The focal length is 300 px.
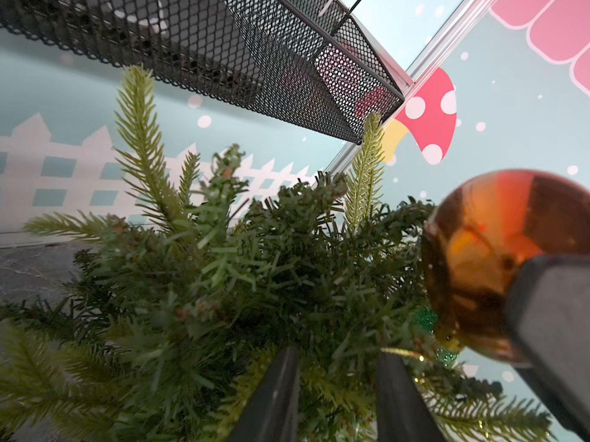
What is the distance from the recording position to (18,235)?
416 millimetres

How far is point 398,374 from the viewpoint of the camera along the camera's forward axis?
77mm

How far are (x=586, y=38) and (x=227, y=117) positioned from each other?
0.62m

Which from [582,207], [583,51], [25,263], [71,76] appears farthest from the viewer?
[583,51]

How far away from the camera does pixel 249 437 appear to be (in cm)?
6.1

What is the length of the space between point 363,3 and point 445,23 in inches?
10.50

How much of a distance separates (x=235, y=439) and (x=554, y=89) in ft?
2.29

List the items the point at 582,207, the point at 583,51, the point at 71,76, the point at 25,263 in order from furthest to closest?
1. the point at 583,51
2. the point at 25,263
3. the point at 71,76
4. the point at 582,207

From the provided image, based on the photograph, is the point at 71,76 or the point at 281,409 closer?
the point at 281,409

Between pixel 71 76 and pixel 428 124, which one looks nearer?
pixel 71 76

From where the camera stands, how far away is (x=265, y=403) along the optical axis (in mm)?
70

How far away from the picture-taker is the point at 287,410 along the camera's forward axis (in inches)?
2.93

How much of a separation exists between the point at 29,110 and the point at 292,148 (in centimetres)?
35.1

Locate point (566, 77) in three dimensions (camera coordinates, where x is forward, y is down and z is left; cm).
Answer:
(48.3, -24.0, -48.2)

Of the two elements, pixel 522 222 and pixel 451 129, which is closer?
pixel 522 222

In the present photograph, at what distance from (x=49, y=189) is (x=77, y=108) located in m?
0.11

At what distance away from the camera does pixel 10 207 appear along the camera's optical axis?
38.6 cm

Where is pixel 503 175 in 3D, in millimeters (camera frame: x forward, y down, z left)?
(73, -11, -55)

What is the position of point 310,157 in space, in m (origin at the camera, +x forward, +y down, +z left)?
(0.621, -0.122, -0.036)

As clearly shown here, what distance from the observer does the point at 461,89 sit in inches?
23.12

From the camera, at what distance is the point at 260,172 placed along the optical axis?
569 millimetres

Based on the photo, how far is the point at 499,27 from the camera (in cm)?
54.3

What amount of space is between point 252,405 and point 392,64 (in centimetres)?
64.0
